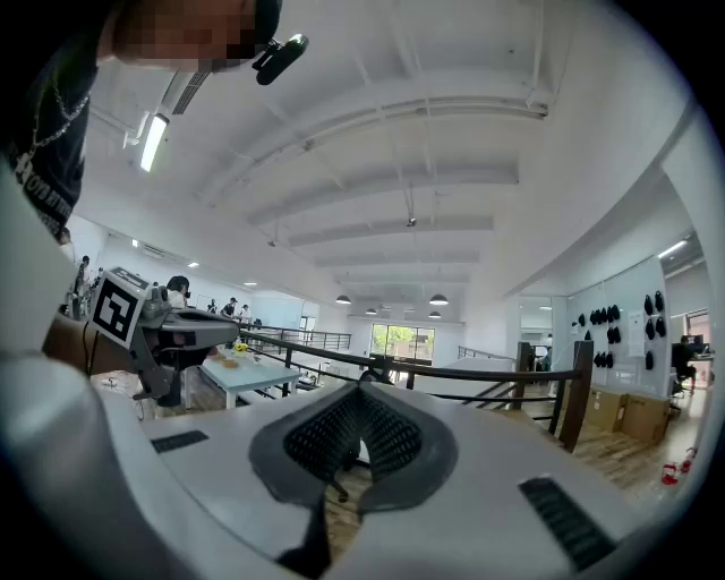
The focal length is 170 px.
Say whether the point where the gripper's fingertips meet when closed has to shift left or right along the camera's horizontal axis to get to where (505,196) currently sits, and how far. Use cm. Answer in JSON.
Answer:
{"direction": "right", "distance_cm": 247.7}

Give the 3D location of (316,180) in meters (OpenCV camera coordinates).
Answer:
(-0.793, -1.958, 2.581)

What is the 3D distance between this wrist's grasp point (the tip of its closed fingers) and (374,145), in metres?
2.724

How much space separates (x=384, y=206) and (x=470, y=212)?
174.9 centimetres

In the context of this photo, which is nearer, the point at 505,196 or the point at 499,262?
the point at 505,196

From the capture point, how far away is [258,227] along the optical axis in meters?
3.972

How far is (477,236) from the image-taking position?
354.0cm

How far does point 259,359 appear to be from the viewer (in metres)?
1.587

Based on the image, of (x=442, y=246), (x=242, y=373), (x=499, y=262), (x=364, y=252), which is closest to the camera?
(x=242, y=373)

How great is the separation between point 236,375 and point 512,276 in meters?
3.940

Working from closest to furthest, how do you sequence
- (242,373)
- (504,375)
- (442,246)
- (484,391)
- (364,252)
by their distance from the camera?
(504,375) < (242,373) < (484,391) < (442,246) < (364,252)

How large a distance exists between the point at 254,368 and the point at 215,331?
5.331 feet

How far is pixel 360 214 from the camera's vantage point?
3530mm

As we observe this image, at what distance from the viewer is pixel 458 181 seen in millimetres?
2076

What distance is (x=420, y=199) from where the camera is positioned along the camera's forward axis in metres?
2.846

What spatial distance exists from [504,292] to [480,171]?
7.144 feet

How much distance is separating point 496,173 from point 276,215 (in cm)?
419.1

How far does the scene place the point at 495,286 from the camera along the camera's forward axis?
125.15 inches

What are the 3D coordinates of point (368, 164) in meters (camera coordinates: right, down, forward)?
(0.090, -1.957, 2.225)

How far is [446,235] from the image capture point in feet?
12.308

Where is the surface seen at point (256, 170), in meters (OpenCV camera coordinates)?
(-1.622, -1.897, 2.035)

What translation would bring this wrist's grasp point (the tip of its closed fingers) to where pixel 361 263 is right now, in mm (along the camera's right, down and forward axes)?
(-21, -1063, 5403)

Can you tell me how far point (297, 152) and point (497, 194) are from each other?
3.219 metres

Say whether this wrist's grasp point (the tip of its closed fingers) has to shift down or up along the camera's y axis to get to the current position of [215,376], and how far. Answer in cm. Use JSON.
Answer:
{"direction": "down", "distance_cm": 57.5}

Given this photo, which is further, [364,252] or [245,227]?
[364,252]

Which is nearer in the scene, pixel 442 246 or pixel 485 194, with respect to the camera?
pixel 485 194

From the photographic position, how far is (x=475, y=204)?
265.6 cm
